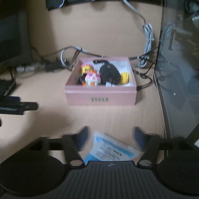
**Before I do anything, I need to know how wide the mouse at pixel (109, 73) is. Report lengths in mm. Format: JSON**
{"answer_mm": 63}

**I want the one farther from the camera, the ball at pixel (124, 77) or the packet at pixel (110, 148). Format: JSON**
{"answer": "ball"}

